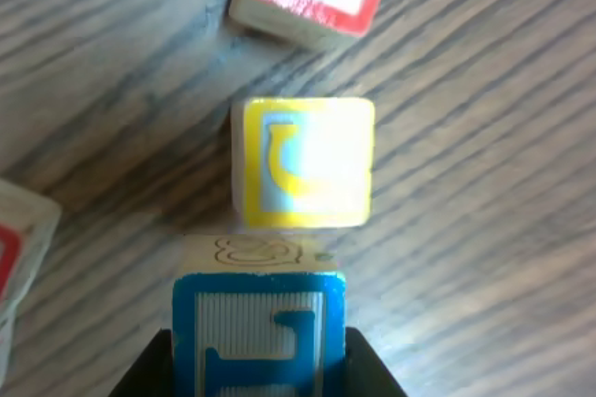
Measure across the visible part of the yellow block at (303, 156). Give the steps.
Real size ≈ 3.0 cm
Edges: (303, 97), (303, 229)
Apparent size = 229 - 97 = 132 px
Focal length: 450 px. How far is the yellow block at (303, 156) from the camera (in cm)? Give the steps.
Distance from the camera = focal length * real size / apparent size = 450 * 3.0 / 132 = 10.2 cm
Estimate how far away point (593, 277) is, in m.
0.154
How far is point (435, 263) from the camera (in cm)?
14.5
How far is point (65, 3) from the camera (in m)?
0.118
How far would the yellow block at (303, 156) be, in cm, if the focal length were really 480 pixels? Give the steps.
Distance from the camera = focal length * real size / apparent size = 480 * 3.0 / 132 = 10.9 cm
